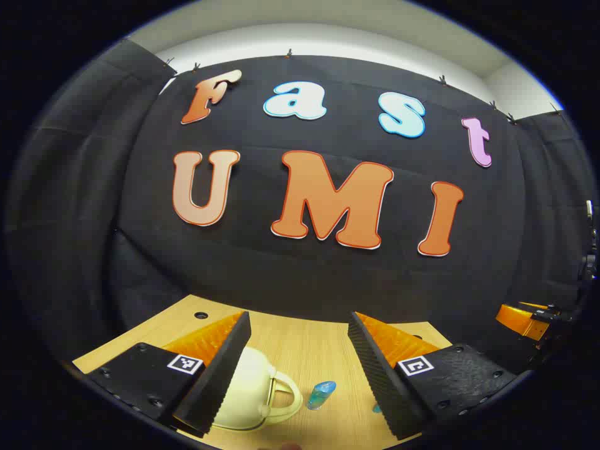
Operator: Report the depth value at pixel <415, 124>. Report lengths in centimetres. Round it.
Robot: Along the camera's viewing axis, pixel <415, 124> is 38 centimetres out.
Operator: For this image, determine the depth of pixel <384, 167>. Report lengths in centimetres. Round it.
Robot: The distance from the camera to pixel <384, 167> is 41 centimetres.
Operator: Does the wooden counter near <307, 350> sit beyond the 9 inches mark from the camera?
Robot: yes
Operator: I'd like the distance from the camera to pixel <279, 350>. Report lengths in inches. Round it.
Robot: Pixel <279, 350> is at a depth of 15 inches.
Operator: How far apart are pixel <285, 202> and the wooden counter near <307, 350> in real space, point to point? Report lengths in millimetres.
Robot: The wooden counter near <307, 350> lies at a distance from pixel <285, 202> of about 404 millimetres.
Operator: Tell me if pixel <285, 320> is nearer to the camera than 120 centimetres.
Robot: yes
